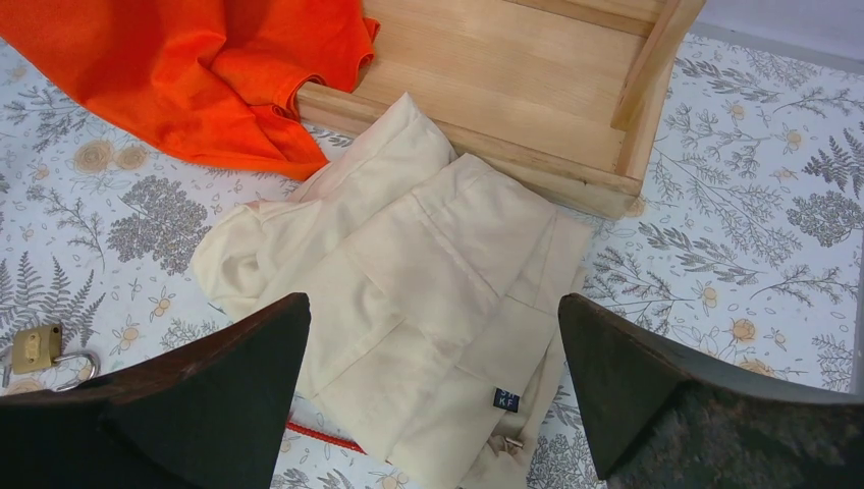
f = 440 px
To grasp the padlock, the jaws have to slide left.
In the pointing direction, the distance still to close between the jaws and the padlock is 9.2 cm.
